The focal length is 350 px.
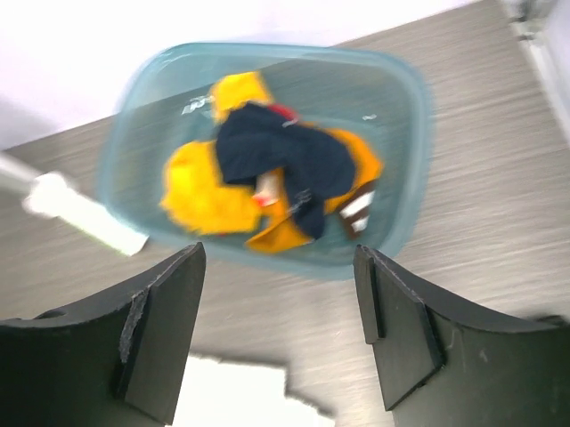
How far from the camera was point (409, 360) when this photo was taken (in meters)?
0.09

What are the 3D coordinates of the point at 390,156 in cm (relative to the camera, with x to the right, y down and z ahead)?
(12.2, -6.7, 40.7)

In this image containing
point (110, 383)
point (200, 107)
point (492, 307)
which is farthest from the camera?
point (200, 107)

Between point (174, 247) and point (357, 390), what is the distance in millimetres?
273

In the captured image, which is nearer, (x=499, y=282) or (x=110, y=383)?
(x=110, y=383)

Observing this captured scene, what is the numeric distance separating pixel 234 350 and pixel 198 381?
49 millimetres

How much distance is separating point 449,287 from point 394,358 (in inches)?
11.69

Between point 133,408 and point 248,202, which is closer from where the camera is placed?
point 133,408

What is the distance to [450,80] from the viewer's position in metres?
0.43

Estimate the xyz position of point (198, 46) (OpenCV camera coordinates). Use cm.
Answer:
(-10.9, -20.6, 42.8)

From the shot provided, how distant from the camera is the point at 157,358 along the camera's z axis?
0.10m

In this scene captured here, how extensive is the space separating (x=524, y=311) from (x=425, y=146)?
192mm

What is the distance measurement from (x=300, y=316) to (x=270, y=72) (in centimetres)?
29.5

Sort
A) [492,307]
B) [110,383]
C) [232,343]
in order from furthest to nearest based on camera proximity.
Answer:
[232,343] > [492,307] > [110,383]

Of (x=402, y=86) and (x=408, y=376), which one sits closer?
(x=408, y=376)

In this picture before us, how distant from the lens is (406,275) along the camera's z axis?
10.9 cm

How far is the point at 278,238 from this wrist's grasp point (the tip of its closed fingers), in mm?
234

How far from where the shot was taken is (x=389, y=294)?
0.11 metres

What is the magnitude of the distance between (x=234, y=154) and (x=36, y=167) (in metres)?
0.41

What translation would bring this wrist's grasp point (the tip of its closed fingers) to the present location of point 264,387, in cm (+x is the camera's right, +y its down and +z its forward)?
(-2.0, 15.8, 20.0)

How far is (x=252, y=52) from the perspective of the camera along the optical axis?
0.41m

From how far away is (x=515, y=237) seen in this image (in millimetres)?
362

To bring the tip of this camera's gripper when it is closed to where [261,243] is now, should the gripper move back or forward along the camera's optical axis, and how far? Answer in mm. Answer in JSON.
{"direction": "forward", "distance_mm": 236}

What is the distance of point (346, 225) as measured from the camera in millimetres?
385

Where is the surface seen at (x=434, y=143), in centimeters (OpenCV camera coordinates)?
(17.4, -8.2, 40.9)

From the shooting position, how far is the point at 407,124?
0.38 metres

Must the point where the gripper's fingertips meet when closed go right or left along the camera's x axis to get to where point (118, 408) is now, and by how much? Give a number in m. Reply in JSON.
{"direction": "left", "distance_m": 0.035}
